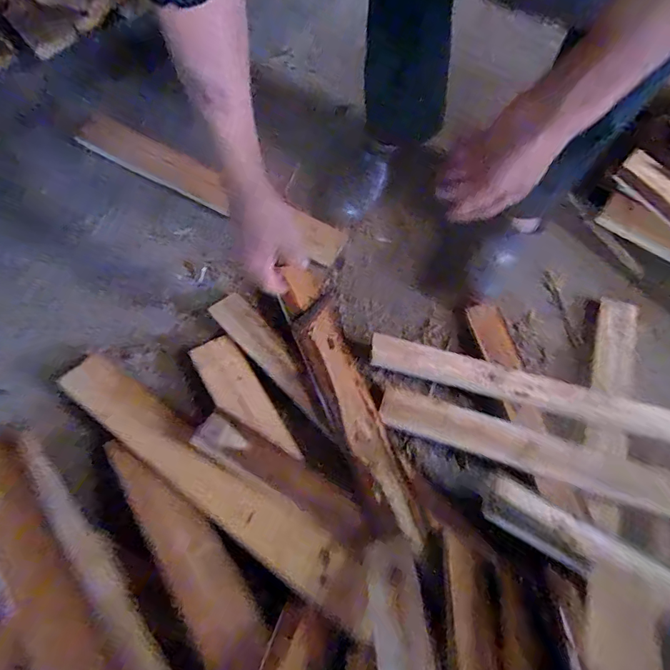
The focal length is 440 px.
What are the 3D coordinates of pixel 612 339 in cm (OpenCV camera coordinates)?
(41.6, 0.7, 65.9)

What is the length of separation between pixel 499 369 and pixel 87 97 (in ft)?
2.376

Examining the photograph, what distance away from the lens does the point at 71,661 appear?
412 mm

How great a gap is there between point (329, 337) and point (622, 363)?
43.9 cm

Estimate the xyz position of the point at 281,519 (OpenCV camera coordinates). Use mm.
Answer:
(-61, 209, 497)

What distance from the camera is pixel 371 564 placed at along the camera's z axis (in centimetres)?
46.7

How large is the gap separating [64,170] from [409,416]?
0.649 meters

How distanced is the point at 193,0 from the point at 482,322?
519 mm

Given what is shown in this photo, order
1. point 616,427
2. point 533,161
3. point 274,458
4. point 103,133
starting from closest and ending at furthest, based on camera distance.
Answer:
point 533,161
point 274,458
point 616,427
point 103,133

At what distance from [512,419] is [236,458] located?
354mm

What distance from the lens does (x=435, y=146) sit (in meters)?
0.667

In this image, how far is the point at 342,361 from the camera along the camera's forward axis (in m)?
0.600

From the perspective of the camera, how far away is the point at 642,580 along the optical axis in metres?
0.420

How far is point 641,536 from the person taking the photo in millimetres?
540

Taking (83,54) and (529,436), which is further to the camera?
(83,54)

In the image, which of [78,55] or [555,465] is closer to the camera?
[555,465]

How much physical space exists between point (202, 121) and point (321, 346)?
1.466 ft

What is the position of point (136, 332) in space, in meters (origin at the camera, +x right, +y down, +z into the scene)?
(-0.290, -0.004, 0.642)

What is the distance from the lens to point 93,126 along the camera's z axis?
2.251ft

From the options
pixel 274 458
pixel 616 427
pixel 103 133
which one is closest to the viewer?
pixel 274 458

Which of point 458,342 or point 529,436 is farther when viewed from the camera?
point 458,342

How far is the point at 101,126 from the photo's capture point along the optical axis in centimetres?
69.0

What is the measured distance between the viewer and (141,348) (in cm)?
63.1
